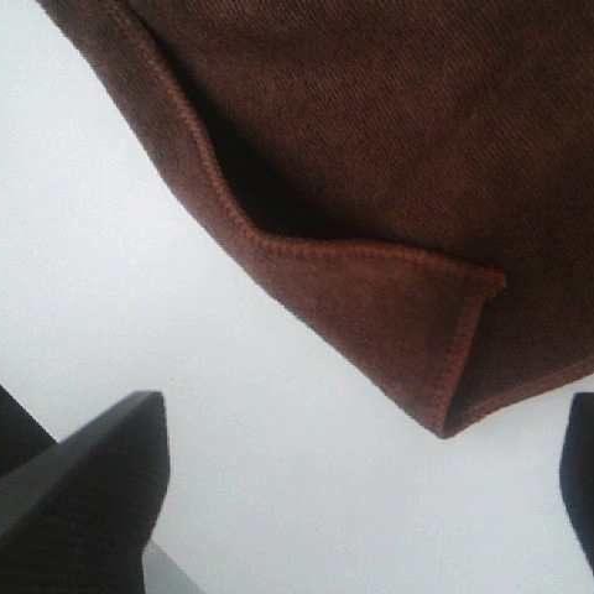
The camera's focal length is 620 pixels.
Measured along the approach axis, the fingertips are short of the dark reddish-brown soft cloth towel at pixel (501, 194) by 25 mm.
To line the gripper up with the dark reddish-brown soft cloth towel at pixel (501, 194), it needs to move 29 mm to the right.
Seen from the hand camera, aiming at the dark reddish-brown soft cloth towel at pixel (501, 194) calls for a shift up.
